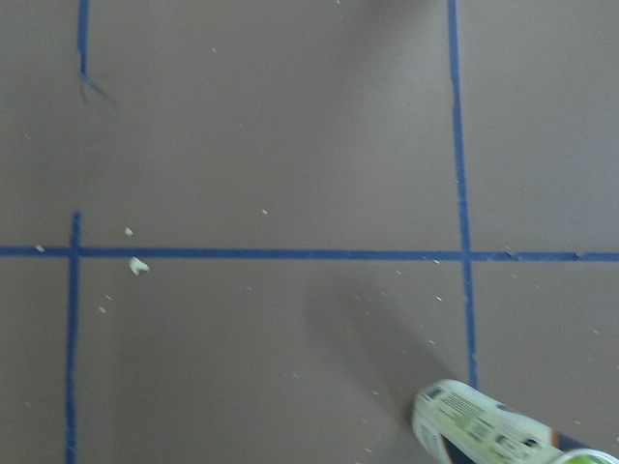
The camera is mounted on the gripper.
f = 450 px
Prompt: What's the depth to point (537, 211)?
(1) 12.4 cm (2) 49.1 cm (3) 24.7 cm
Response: (2)

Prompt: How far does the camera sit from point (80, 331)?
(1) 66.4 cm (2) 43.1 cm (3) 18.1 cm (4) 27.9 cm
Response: (2)

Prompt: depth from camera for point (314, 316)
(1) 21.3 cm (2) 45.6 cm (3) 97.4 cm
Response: (2)

